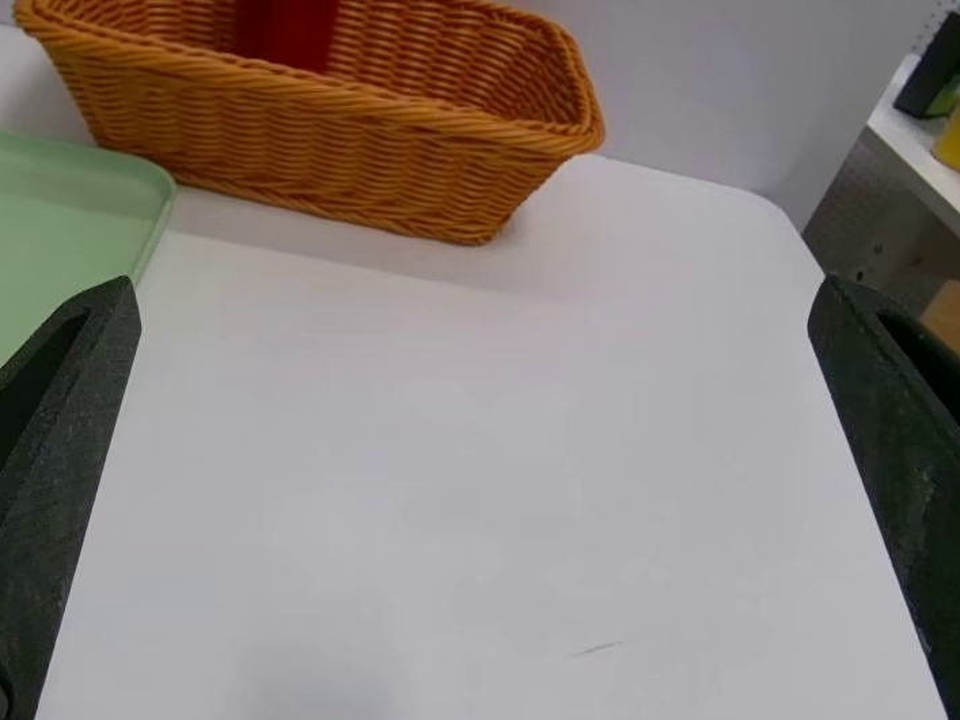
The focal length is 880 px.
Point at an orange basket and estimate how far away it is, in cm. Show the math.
Position in the image: (409, 144)
Endpoints: (16, 18), (584, 150)
Size in the image = sqrt((584 - 16)^2 + (150 - 18)^2) = 583 px
Real size: about 26.6 cm
Depth = focal length * real size / size in the image = 880 * 26.6 / 583 = 40.2 cm
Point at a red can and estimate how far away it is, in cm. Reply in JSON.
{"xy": [276, 19], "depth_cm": 46.3}
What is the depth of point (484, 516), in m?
0.337
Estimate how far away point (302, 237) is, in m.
0.460
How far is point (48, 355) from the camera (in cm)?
9.9
